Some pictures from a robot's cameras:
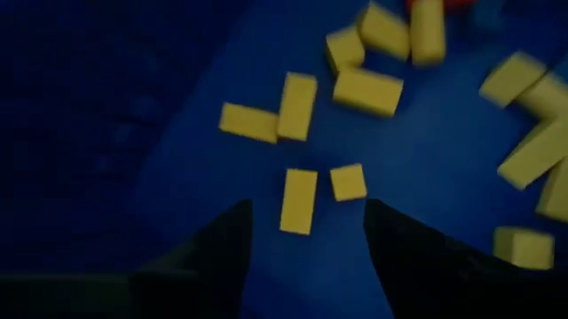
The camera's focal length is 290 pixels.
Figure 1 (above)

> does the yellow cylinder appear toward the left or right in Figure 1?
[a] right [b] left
a
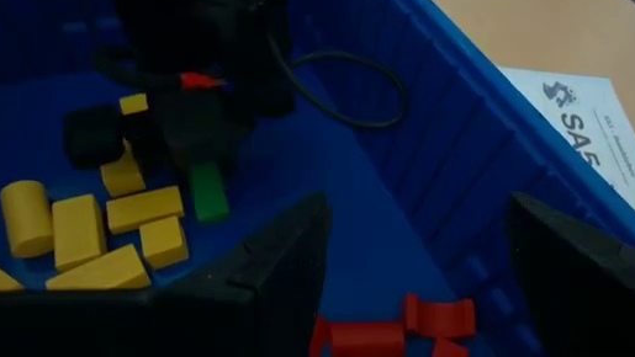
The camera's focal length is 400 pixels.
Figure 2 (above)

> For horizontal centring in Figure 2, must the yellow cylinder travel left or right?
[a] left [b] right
b
